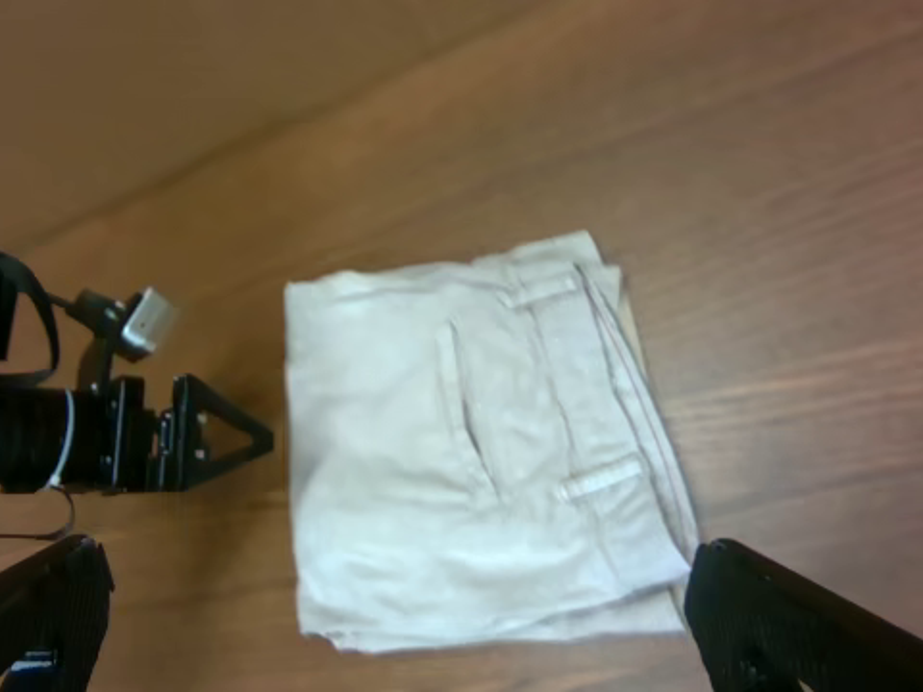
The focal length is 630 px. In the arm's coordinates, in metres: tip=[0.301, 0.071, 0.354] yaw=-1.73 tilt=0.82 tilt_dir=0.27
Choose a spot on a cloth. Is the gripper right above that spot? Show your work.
Cloth: pixel (495, 518)
Spot straight below the gripper: (616, 548)
Offset right in the picture ≈ -0.075 m
Offset up in the picture ≈ 0.017 m
Picture right, in the arm's axes = (cos(yaw), sin(yaw)) = (cos(-1.73), sin(-1.73)) = (-0.159, -0.987)
Picture up, in the arm's axes = (-sin(yaw), cos(yaw)) = (0.987, -0.159)
Move = offset right · picture right + offset up · picture up = -0.075 · (-0.159, -0.987) + 0.017 · (0.987, -0.159) = (0.029, 0.071) m
Target = tip + move = (0.301, 0.071) + (0.029, 0.071) = (0.330, 0.142) m
Length of the move = √(0.029² + 0.071²) = 0.077 m
Lined up (within 0.02 m)? 0.077 ≥ 0.02, so no
